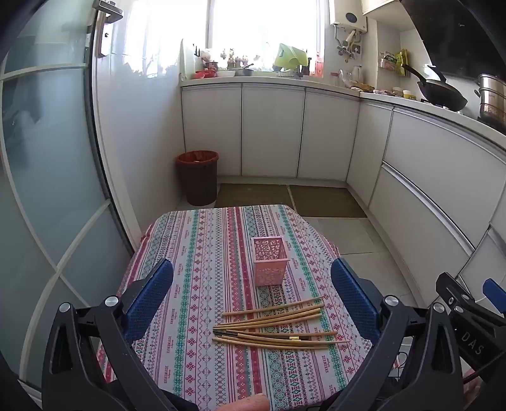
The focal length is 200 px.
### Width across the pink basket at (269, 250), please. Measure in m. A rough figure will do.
0.07 meters

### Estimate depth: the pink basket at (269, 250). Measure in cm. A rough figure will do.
46 centimeters

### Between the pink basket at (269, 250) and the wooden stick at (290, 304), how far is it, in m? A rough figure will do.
0.14 meters

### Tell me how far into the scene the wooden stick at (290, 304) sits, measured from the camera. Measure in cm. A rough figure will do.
40 centimeters

